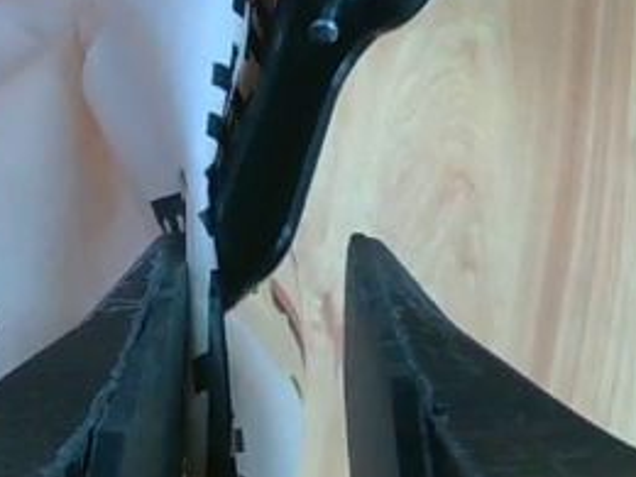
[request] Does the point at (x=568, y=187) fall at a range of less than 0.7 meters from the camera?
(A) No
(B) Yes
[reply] B
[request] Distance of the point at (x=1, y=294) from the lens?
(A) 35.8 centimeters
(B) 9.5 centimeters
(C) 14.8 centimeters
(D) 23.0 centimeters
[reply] C
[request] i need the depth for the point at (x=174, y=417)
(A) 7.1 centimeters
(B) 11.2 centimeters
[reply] B
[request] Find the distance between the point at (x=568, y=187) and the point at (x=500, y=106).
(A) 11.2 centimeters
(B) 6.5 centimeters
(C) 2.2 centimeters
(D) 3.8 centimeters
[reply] D
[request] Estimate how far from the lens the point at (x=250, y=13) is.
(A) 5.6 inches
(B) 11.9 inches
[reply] A
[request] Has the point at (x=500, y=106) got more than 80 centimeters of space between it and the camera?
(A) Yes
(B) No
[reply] B
